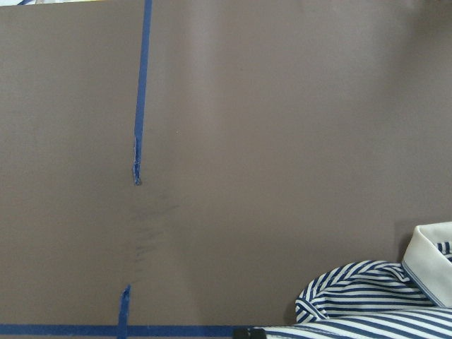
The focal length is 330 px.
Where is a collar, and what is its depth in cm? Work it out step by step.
Position in the image: (429, 268)
Edge pixels: (426, 225), (426, 295)
Apparent size = 295 − 225 = 70 px
Physical size ≈ 6.5 cm
Depth = focal length × physical size / apparent size = 330 × 6.5 / 70 = 30.6 cm
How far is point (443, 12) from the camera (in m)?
0.403
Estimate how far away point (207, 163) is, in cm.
36.6
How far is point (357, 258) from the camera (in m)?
0.327
